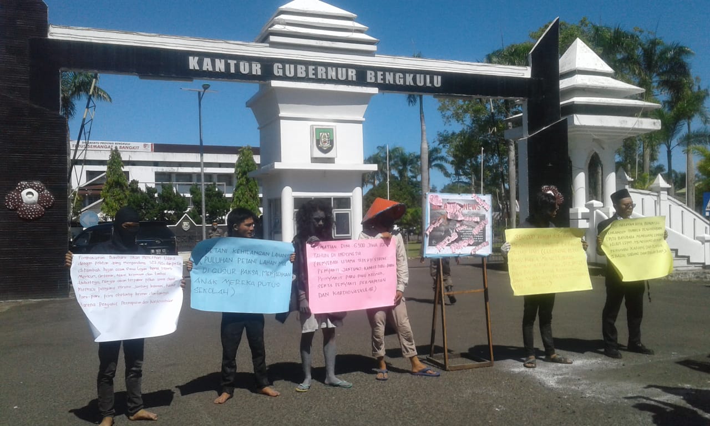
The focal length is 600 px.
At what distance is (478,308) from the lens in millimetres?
11195

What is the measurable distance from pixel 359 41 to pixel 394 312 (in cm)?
1432

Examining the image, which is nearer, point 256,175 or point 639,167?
point 256,175

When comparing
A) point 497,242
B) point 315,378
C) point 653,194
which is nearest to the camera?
point 315,378

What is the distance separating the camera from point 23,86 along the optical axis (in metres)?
14.3

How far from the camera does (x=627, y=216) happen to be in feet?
24.3

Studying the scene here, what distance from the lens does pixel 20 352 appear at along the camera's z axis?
812 cm

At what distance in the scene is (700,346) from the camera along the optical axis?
7.59 meters

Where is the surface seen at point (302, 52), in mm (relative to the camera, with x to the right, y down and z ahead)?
(-1542, -4706, 17672)

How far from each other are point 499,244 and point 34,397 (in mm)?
26994

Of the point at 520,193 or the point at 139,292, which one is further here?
the point at 520,193

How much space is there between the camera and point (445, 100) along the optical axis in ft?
118

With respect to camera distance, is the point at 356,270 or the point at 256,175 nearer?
the point at 356,270

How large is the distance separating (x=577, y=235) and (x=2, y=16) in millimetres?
13880

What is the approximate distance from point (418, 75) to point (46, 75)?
33.5ft

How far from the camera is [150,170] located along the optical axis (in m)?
74.1

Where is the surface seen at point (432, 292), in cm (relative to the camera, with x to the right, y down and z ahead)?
(181, 185, 1405)

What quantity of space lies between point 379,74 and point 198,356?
12.5 metres

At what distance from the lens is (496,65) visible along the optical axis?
19734 mm

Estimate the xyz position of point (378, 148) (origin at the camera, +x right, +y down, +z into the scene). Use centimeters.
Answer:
(280, -760, 7125)

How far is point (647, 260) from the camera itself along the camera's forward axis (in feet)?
24.1

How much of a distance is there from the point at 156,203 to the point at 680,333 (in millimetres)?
47055

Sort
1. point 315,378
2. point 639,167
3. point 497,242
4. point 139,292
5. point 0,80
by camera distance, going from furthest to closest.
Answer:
point 639,167 > point 497,242 > point 0,80 > point 315,378 > point 139,292
